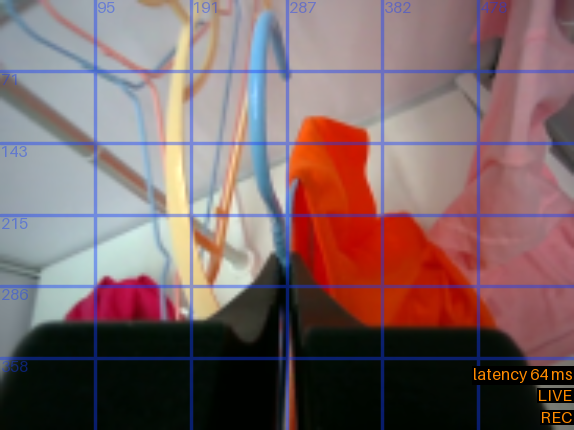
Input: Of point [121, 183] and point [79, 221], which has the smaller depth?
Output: point [121, 183]
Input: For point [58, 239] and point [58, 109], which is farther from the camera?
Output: point [58, 239]
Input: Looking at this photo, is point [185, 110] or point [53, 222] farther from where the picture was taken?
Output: point [53, 222]
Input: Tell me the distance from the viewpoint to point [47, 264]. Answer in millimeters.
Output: 937
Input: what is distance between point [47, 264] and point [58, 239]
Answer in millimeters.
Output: 144
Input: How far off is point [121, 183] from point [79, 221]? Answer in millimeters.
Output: 519
